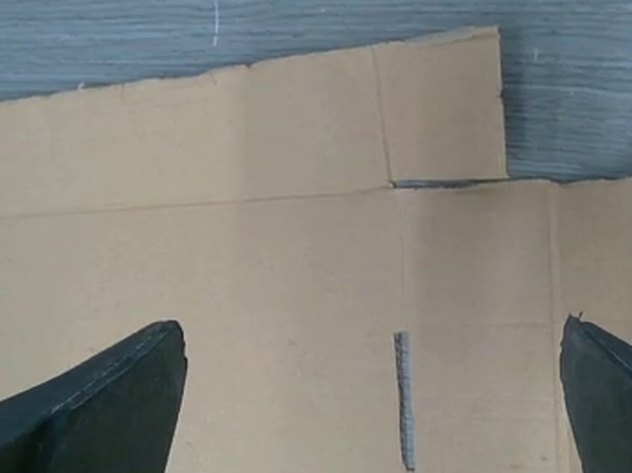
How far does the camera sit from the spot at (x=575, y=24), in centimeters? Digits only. 26
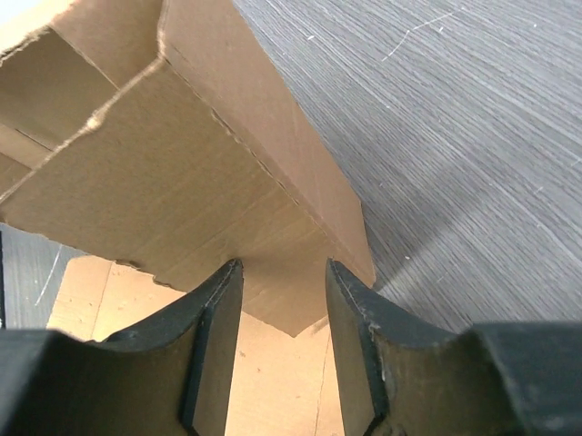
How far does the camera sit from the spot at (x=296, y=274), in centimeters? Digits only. 17
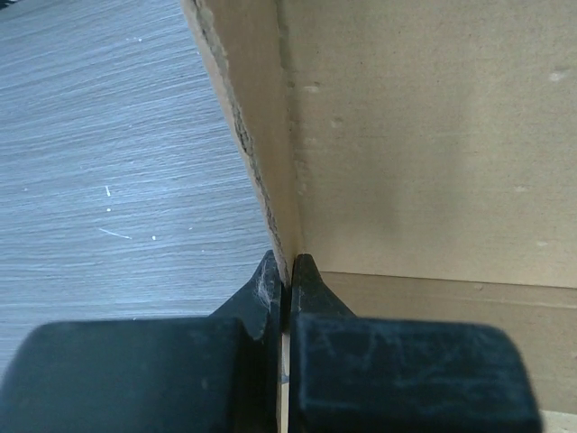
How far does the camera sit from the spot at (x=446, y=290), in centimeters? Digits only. 19
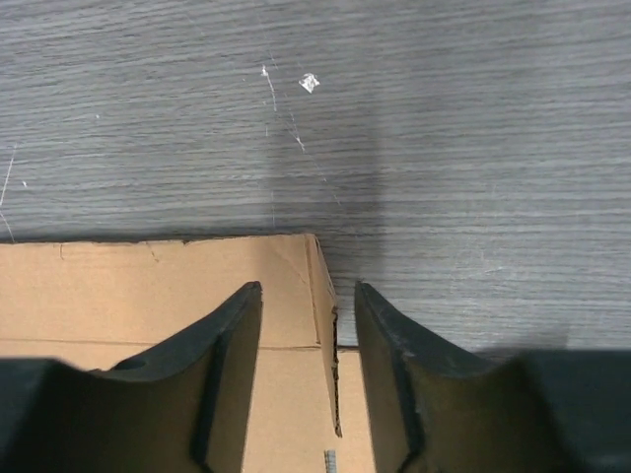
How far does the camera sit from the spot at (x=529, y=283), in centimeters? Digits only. 16
